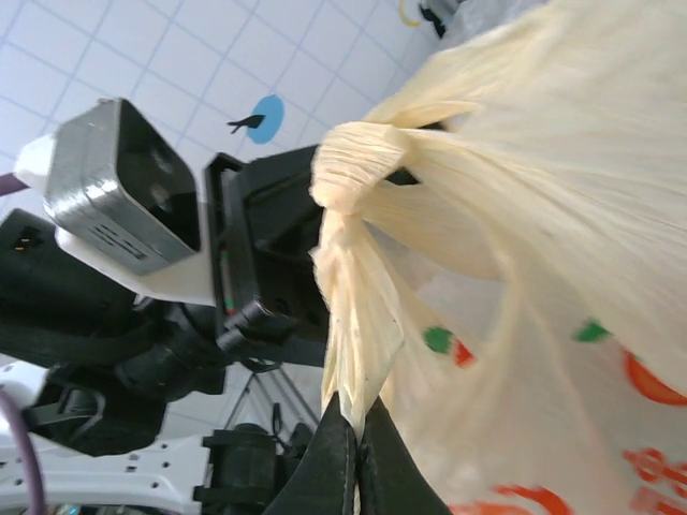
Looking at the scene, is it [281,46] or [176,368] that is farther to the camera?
[281,46]

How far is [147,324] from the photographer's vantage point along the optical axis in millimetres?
203

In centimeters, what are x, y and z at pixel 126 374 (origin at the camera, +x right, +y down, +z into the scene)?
(-11.8, 6.2, 22.1)

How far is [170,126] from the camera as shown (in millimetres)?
625

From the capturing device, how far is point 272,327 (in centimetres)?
15.3

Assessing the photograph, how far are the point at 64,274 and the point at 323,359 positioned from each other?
0.118m

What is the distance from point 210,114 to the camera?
0.647 meters

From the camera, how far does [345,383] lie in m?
0.089

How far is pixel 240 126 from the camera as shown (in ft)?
2.200

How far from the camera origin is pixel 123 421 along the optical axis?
225 mm

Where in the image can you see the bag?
(536, 193)

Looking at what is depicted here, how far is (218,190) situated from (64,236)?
85 mm

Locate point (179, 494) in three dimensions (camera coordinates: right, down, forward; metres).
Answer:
(-0.154, 0.217, 0.381)

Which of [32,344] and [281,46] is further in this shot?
[281,46]

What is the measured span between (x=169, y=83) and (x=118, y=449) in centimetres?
54.1

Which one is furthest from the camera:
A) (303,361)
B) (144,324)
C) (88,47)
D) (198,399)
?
(198,399)

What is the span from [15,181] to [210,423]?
2.269ft

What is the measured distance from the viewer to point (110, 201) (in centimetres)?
11.1
